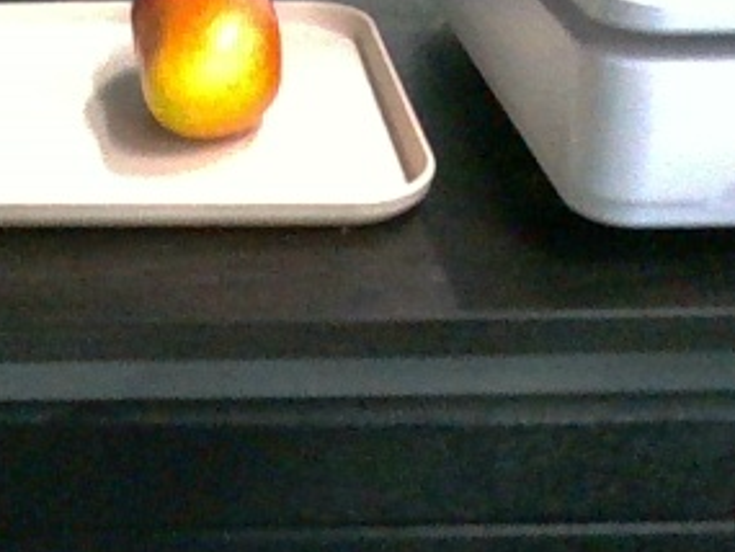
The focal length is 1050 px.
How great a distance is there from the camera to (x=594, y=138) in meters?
0.334

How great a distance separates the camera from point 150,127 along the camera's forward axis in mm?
423

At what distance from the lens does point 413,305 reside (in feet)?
1.080

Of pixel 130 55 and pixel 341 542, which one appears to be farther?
pixel 130 55

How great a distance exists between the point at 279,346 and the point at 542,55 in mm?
138

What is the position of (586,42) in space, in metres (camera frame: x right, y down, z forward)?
(0.066, -0.072, 0.330)

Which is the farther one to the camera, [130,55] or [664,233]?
[130,55]

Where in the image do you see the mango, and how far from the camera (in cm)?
(210, 45), 38.7 cm

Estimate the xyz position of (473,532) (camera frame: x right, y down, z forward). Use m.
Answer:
(0.034, 0.086, 0.359)

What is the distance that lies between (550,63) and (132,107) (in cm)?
18.0

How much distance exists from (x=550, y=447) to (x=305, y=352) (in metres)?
0.087

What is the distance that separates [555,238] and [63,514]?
189mm

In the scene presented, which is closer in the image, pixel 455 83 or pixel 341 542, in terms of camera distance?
pixel 341 542

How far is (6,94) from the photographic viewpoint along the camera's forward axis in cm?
44.5

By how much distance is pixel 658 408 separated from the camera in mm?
346

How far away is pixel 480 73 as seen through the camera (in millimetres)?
492

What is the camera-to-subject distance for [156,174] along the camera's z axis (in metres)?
0.389

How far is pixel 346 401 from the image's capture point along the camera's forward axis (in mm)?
333
